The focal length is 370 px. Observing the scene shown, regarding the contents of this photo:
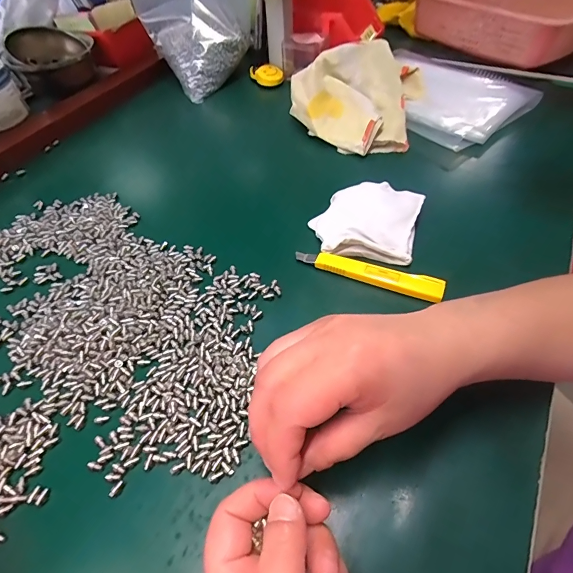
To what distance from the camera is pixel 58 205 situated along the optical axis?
0.423 metres

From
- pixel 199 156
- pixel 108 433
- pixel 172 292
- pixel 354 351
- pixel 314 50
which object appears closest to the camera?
pixel 354 351

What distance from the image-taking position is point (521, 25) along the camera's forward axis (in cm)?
57.8

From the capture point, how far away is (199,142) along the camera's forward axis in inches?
30.35

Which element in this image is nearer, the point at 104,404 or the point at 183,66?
the point at 104,404

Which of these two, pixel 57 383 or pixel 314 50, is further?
pixel 314 50

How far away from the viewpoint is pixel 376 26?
0.630 m

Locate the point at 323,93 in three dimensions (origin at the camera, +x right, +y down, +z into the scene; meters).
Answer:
(0.049, -0.253, 0.488)

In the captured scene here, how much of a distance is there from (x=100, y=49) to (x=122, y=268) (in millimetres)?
439

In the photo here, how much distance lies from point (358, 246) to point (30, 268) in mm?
319

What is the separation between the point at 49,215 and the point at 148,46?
344mm

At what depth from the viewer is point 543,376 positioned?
0.249 m

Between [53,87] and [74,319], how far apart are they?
434mm

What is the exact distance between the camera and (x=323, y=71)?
1.602 feet

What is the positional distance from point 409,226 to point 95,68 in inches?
21.49

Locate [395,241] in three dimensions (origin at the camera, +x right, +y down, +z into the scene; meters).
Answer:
(0.103, -0.042, 0.350)

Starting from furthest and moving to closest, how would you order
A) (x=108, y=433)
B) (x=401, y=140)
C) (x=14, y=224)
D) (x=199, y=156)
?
(x=199, y=156)
(x=401, y=140)
(x=14, y=224)
(x=108, y=433)

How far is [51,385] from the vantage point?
0.933 ft

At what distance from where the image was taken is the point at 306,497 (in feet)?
0.628

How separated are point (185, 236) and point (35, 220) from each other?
541 millimetres

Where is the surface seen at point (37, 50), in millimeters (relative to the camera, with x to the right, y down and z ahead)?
(-379, -358, 565)

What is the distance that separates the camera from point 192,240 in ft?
3.080

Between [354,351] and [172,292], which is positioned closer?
[354,351]
